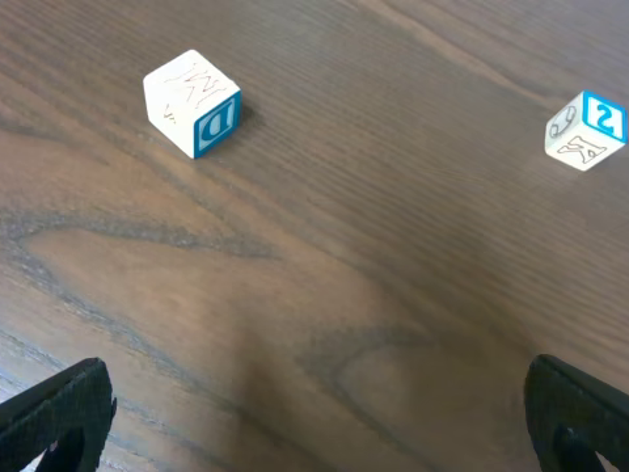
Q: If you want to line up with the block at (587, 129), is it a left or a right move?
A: Right for the block at (587, 129).
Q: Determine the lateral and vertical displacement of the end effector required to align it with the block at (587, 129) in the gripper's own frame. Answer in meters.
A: Move the gripper 0.154 meters right and 0.026 meters up.
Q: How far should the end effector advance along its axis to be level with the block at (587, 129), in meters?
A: Approx. 0.170 meters.
